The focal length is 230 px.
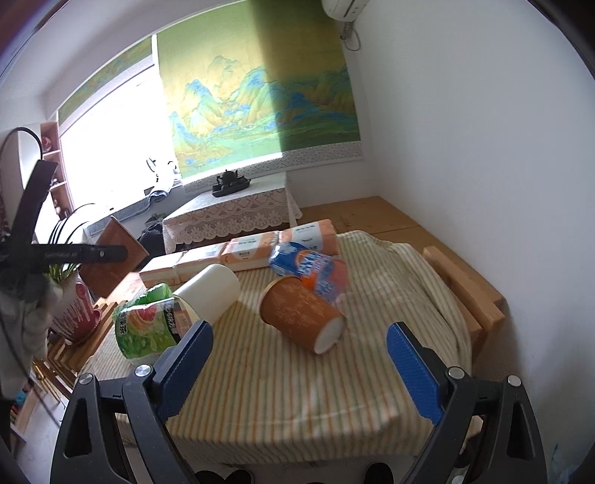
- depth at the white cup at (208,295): 30.1 centimetres
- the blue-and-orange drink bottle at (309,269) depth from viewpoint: 31.1 centimetres
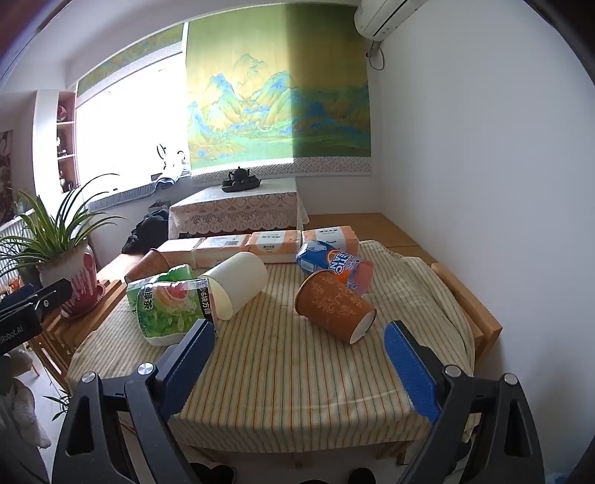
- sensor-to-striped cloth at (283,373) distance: 23.3 centimetres
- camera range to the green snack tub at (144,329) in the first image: 22.3 centimetres
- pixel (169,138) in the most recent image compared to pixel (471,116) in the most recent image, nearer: pixel (471,116) in the most recent image
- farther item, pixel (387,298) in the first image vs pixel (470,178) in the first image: pixel (470,178) in the first image
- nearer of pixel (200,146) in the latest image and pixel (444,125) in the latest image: pixel (444,125) in the latest image
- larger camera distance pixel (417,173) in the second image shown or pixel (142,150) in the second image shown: pixel (142,150) in the second image shown
